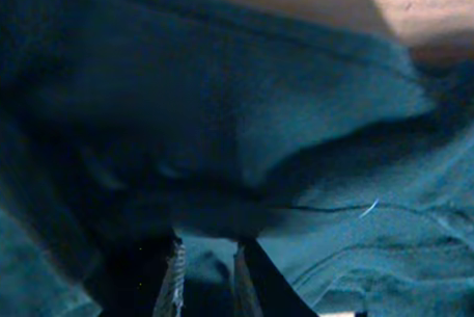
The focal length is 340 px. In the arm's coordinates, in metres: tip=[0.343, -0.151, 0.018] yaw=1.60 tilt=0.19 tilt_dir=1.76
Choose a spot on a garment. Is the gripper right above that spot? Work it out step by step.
Garment: at (157, 112)
Where the gripper would land: (189, 207)
Gap right in the picture ≈ -0.009 m
Gap up in the picture ≈ 0.033 m
Picture right, in the arm's axes = (cos(yaw), sin(yaw)) = (cos(1.60), sin(1.60)) = (-0.029, 1.000)
Picture up, in the arm's axes = (-sin(yaw), cos(yaw)) = (-1.000, -0.029)
Move = gap right × picture right + gap up × picture up = -0.009 × (-0.029, 1.000) + 0.033 × (-1.000, -0.029) = (-0.033, -0.010) m
New position = tip + move = (0.343, -0.151) + (-0.033, -0.010) = (0.310, -0.161) m
Distance to move = √((-0.033)² + (-0.010)²) = 0.034 m
Lined up (within 0.02 m)? 0.034 ≥ 0.02, so no
